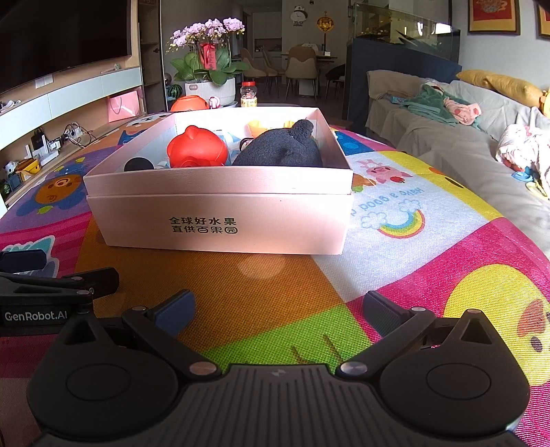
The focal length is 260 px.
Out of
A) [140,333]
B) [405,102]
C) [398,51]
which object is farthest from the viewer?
[398,51]

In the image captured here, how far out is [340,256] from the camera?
7.36 inches

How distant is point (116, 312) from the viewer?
14.2 centimetres

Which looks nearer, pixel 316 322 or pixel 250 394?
pixel 250 394

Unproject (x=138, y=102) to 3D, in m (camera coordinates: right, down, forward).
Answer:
(-1.343, -1.241, 1.953)

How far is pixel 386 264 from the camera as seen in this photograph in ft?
0.586

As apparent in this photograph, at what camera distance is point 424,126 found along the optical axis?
912 millimetres

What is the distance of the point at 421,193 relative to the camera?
0.834 feet

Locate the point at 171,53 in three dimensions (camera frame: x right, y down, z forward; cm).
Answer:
(-127.9, -212.9, 230.0)

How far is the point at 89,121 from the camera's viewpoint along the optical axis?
1686mm

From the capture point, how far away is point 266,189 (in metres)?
0.156

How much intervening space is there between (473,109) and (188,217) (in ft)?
5.482

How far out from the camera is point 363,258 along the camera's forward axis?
0.607 feet

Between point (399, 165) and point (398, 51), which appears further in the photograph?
point (398, 51)

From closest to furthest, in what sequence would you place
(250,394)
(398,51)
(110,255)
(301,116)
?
(250,394), (110,255), (301,116), (398,51)

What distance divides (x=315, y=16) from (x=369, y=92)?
3897 mm

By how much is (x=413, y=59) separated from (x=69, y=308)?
7.558 feet

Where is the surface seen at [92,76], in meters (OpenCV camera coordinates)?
(-1.567, -1.314, 1.421)

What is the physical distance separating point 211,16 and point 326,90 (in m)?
2.421

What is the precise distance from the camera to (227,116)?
0.965 ft

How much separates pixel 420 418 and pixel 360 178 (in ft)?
0.904

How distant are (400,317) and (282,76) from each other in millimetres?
4494
